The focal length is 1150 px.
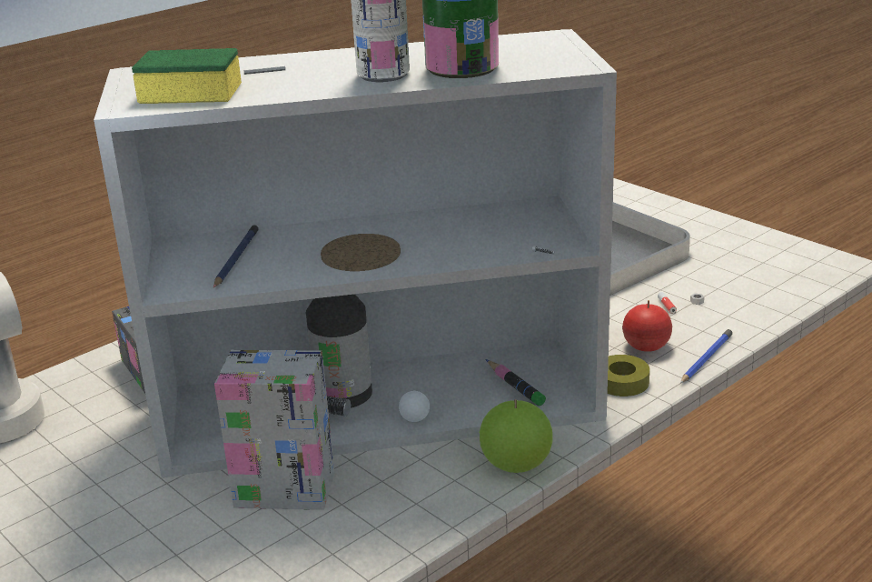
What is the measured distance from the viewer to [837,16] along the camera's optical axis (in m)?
5.393

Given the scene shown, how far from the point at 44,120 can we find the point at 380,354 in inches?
138.97

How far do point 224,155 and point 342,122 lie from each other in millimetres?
136

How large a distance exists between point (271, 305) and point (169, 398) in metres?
0.164

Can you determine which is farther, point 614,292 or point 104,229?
point 104,229

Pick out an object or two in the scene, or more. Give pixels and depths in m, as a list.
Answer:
- pencil (707, 355): 1.417 m
- coaster (361, 252): 1.241 m

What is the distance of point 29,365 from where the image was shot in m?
2.850

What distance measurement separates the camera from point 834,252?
1672 millimetres

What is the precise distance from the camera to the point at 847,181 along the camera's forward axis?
11.977ft

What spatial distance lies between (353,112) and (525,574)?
1.118 m

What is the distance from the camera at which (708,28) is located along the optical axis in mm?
5309

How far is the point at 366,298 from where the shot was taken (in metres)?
1.385

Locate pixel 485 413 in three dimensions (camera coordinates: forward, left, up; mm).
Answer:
(1317, -57, -140)

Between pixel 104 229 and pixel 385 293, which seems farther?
pixel 104 229

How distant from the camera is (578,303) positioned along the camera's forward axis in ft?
4.371

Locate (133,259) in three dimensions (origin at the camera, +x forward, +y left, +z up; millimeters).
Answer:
(1136, 299, 31)

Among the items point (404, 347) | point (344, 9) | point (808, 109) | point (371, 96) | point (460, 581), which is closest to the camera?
point (371, 96)

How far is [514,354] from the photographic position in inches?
56.31
